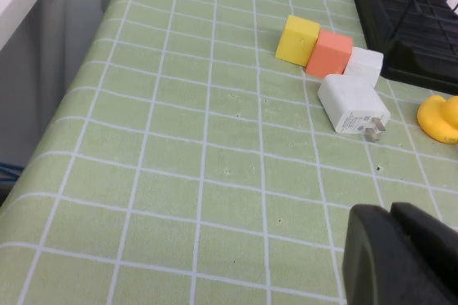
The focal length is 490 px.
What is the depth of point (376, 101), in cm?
45.2
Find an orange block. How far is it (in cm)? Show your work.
Pixel: (333, 47)
Edge pixels: (322, 78), (338, 34)
Span in pixels = sqrt((338 - 322)^2 + (78 - 34)^2) = 47 px
Real span: about 4.7 cm
Depth = focal length * real span / span in pixels = 490 * 4.7 / 47 = 49.0 cm
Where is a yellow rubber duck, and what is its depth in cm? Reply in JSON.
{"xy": [437, 112], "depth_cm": 46.7}
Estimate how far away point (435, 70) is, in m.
0.53
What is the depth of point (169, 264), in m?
0.31
